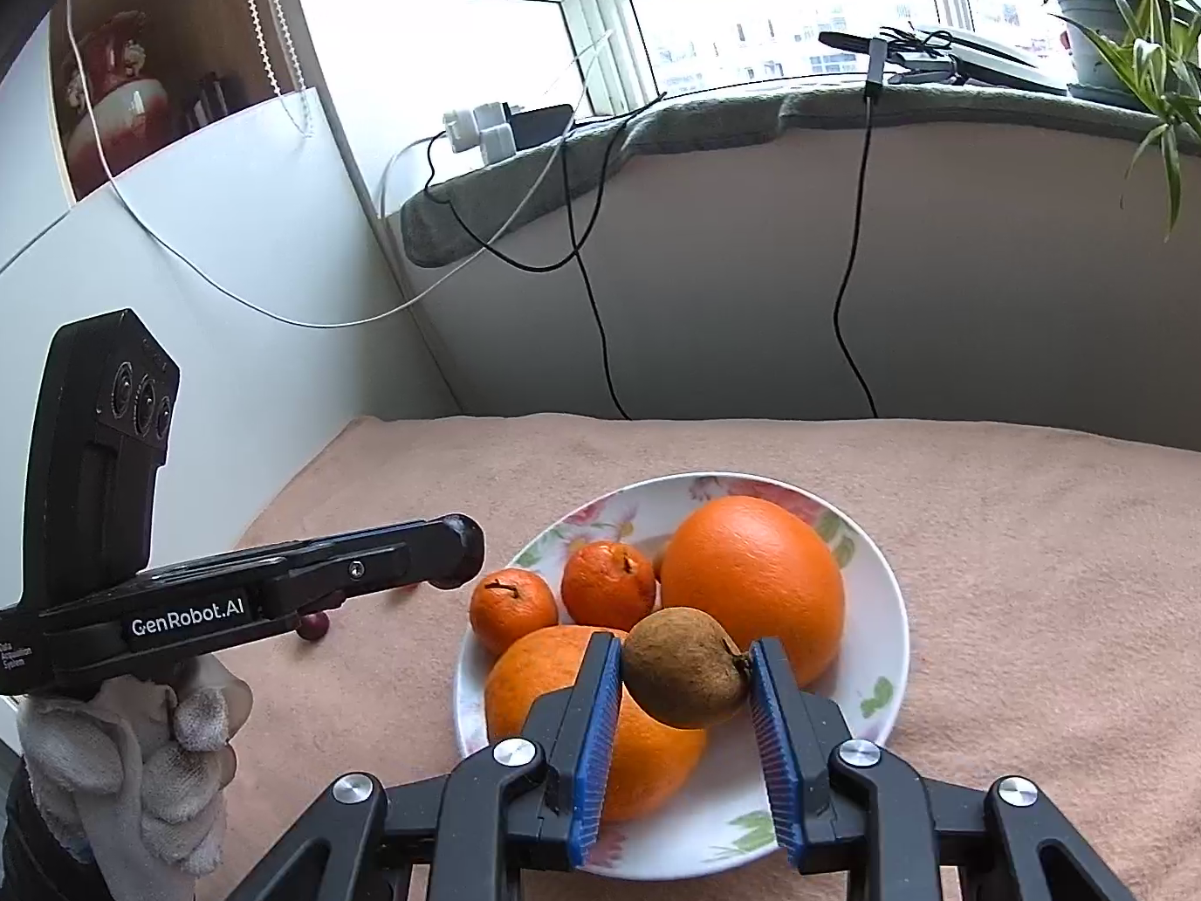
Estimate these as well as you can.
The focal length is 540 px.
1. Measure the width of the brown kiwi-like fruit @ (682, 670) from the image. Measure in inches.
I'd put it at 1.1 in.
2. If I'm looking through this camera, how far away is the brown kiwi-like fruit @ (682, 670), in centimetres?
10.9 cm or so.
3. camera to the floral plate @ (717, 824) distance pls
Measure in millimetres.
Maybe 149 mm.
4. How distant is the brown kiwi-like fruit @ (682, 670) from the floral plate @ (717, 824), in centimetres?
Straight line: 7.7 cm.
